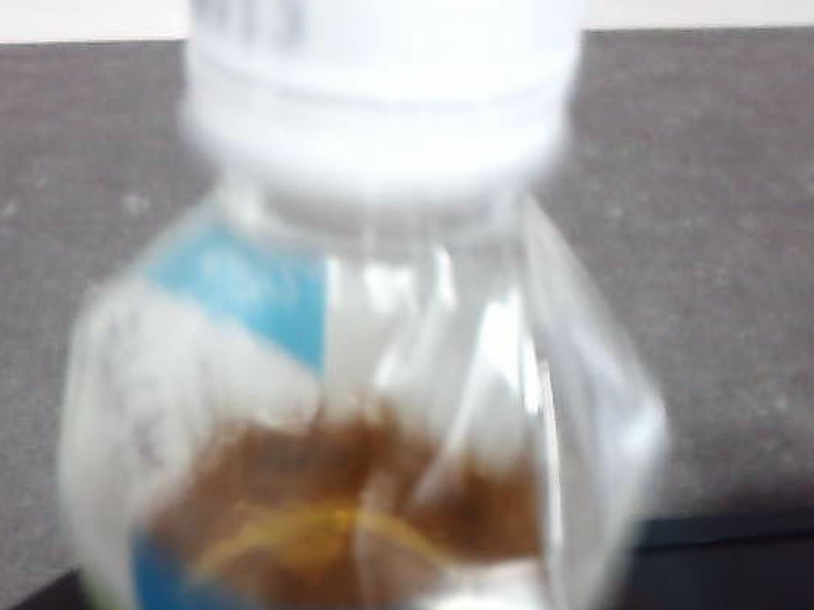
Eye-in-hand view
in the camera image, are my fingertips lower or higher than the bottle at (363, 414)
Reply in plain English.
The fingertips are lower in the camera image.
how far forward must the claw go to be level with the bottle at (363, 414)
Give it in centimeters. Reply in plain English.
In the pointing direction, the distance still to close between the jaws and the bottle at (363, 414) is 20.3cm.
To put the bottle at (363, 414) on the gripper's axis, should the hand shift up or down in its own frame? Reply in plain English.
In the tool frame, the vertical direction toward the bottle at (363, 414) is down.
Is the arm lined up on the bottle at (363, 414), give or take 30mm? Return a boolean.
false
